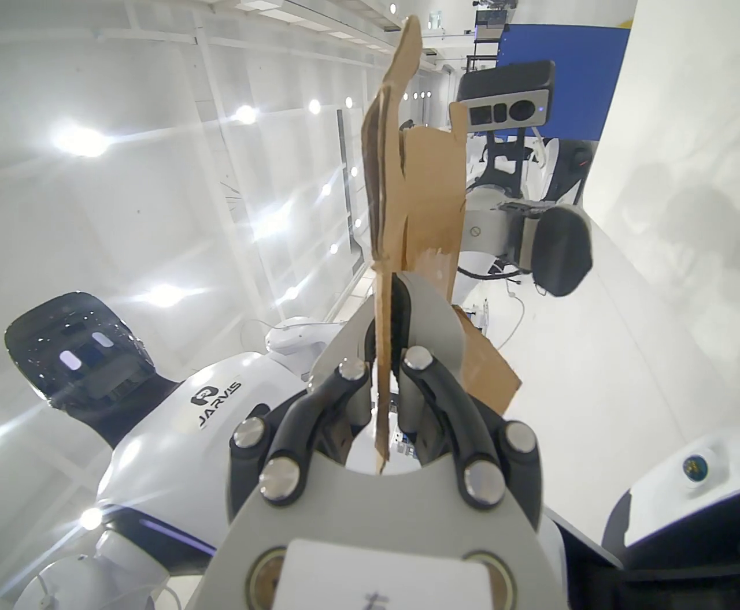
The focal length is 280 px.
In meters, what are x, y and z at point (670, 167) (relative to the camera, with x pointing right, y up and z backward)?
(0.351, 0.156, -0.320)

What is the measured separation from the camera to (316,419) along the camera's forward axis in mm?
72

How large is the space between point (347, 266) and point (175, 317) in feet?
12.972

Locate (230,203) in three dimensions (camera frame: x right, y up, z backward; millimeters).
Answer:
(-2329, 1457, -4273)

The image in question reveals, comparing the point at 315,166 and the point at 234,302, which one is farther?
the point at 315,166

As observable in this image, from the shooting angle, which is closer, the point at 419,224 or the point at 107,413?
the point at 419,224

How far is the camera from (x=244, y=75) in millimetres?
4074

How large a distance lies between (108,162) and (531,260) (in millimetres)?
4408

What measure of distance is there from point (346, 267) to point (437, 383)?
6.983 m

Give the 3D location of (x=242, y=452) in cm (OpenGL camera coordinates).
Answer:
(-3.4, -3.9, -6.7)

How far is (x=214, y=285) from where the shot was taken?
13.774 ft

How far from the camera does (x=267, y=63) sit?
4.330 m

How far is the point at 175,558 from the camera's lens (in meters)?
0.293

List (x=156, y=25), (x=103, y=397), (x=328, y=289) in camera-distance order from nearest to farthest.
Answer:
(x=103, y=397)
(x=156, y=25)
(x=328, y=289)

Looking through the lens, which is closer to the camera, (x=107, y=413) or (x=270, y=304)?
(x=107, y=413)

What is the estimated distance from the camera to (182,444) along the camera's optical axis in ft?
1.046

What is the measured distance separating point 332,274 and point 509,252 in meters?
6.486

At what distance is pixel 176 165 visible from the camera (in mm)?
3472

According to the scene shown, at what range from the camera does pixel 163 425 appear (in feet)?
1.114

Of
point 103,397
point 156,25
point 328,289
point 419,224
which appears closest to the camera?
point 419,224

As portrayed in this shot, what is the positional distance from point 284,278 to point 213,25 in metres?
3.907

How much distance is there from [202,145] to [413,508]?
4868mm

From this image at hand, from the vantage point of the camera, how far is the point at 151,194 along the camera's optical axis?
3298mm
